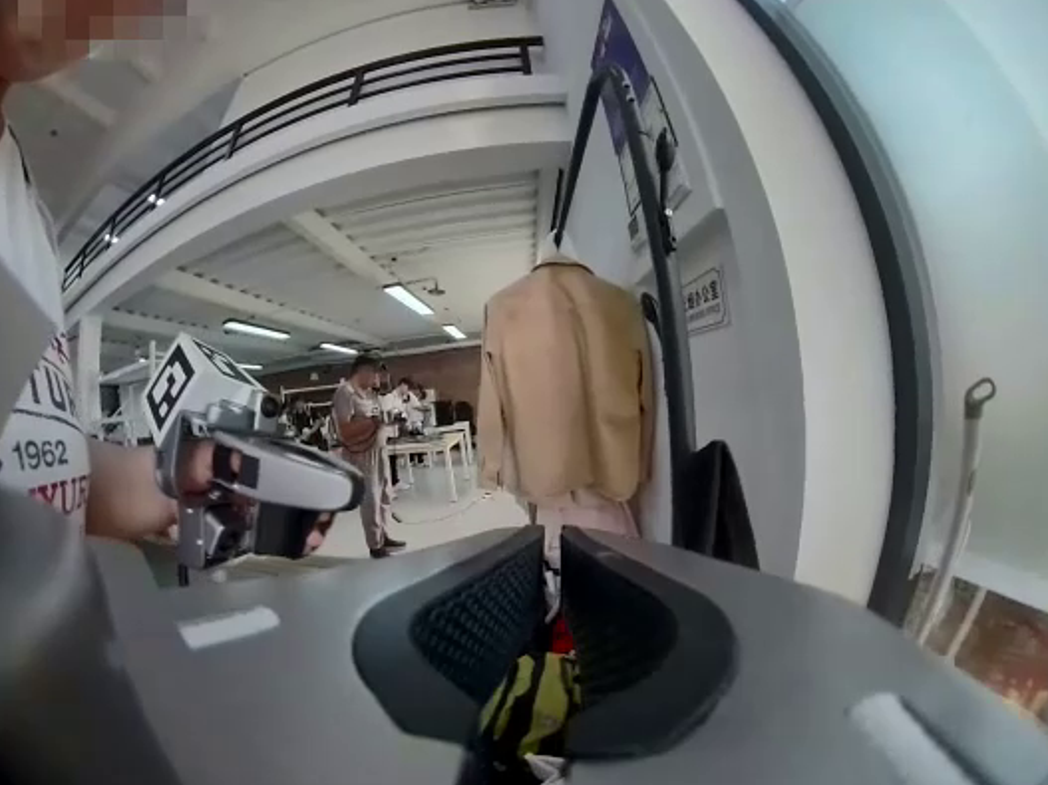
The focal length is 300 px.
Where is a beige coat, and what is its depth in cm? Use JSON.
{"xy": [567, 376], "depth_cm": 89.5}
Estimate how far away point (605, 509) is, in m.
1.050
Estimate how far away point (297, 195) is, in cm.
136.4
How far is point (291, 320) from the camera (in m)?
4.036
